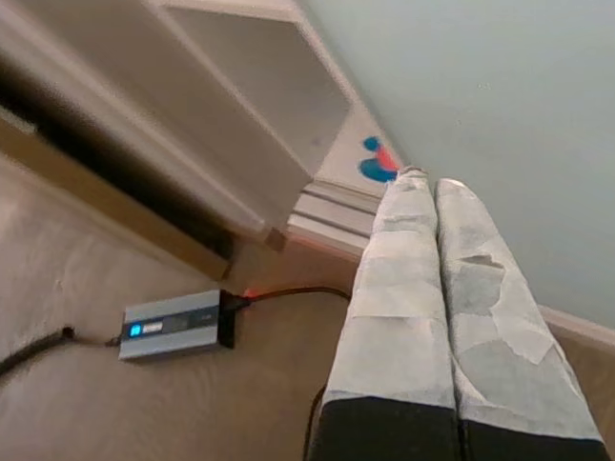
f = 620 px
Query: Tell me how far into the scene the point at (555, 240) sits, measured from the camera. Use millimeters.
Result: 601
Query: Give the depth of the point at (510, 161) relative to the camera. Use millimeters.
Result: 495
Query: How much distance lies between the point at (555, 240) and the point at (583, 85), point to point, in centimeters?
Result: 27.4
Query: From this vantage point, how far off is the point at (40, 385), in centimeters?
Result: 136.1
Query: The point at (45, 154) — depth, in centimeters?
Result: 88.9
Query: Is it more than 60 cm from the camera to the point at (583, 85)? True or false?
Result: False.
